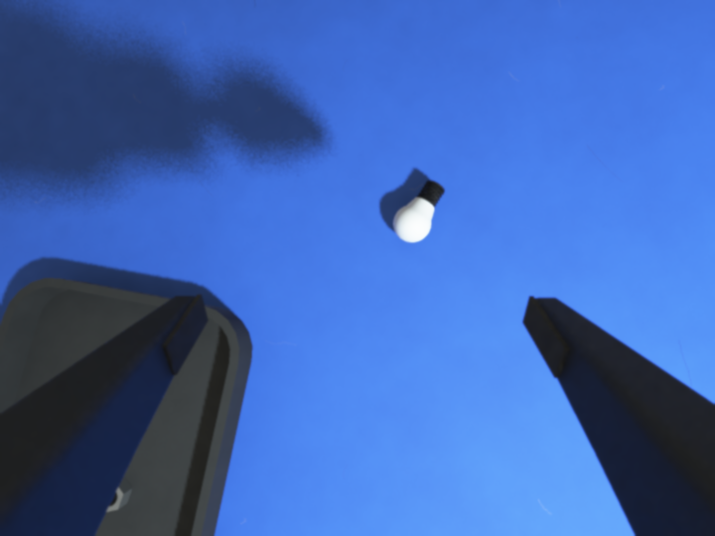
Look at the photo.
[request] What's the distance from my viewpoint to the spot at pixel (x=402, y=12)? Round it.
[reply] 11 inches
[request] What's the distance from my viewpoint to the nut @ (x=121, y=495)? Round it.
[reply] 9 inches
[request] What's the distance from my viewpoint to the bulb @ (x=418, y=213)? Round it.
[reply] 9 inches
